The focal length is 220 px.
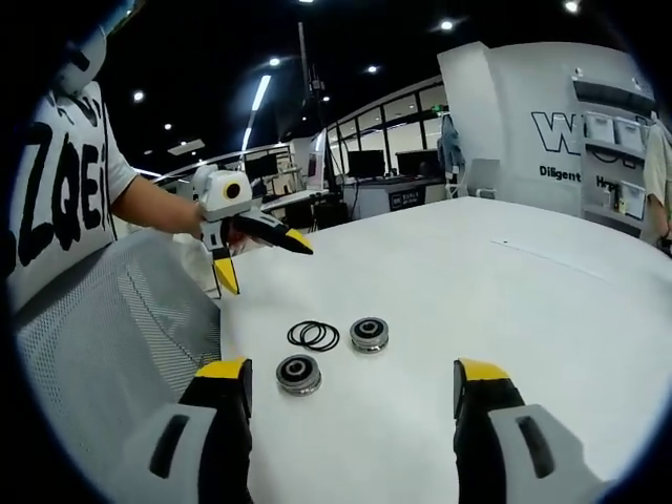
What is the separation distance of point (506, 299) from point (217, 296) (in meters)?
0.496

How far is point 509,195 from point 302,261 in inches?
86.72

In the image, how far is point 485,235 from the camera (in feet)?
1.577

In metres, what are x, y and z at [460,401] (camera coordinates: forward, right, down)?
(0.098, 0.067, 0.085)

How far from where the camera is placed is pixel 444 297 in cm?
28.7

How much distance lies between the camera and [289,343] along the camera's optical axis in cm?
24.8

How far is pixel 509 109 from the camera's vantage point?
135.4 centimetres

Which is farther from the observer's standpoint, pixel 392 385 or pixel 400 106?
pixel 400 106

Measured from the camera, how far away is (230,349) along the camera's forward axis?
24.4cm

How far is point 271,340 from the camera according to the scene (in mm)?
256

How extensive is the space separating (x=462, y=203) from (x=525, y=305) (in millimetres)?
792

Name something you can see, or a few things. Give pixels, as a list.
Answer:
- rings (314, 336)

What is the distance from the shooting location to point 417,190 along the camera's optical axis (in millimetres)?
2211

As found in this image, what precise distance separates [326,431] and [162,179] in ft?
20.024

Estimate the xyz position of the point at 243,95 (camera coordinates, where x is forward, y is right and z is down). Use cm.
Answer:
(262.9, -168.4, -266.7)

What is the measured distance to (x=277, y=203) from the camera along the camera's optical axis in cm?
77.4

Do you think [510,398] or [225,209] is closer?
[510,398]

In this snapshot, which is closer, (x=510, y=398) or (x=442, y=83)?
(x=510, y=398)
